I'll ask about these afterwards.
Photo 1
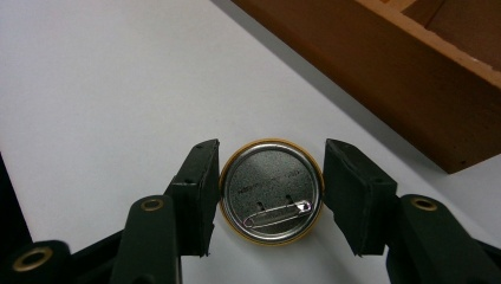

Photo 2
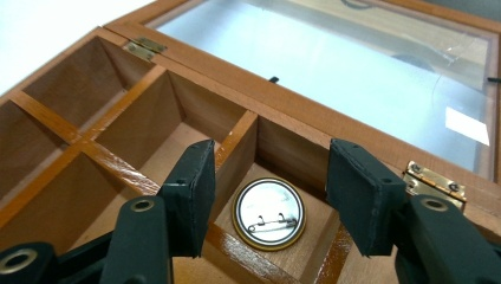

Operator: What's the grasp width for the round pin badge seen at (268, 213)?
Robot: 4.1 centimeters
